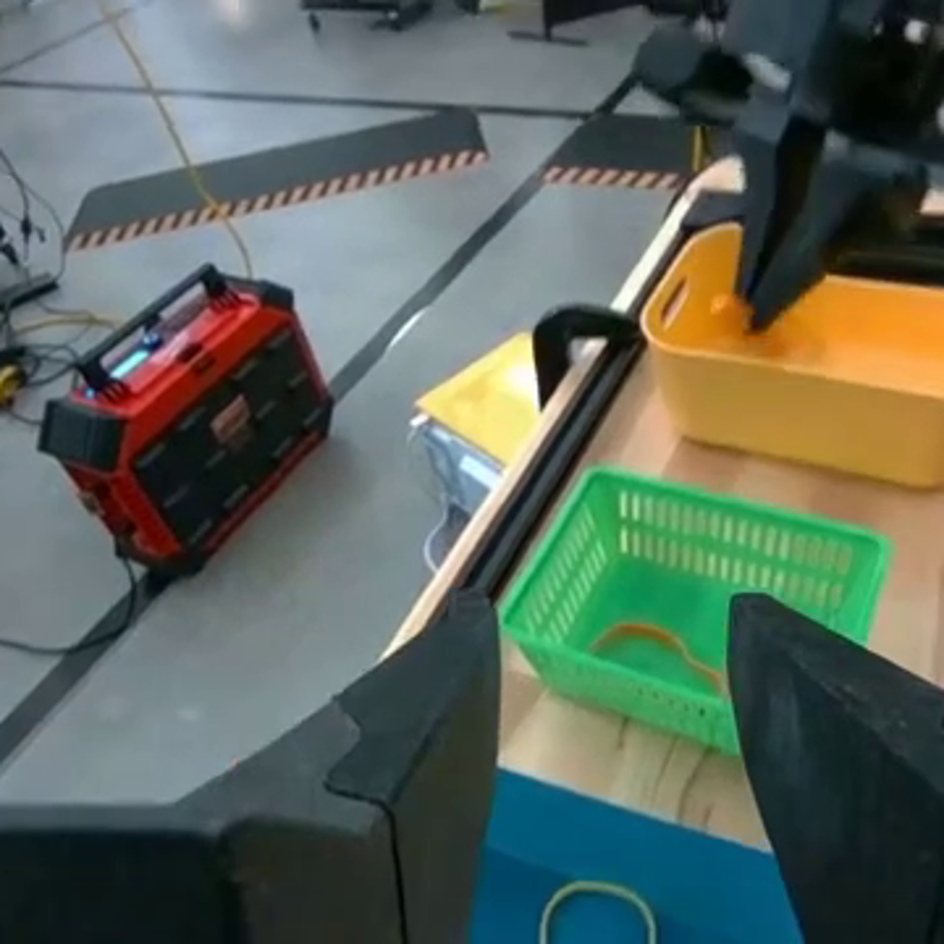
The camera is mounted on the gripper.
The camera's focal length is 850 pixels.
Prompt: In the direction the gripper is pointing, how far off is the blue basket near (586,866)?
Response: Approximately 16.8 centimeters.

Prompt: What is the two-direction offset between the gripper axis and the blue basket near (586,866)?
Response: Right 0.8 centimeters; down 20.5 centimeters.

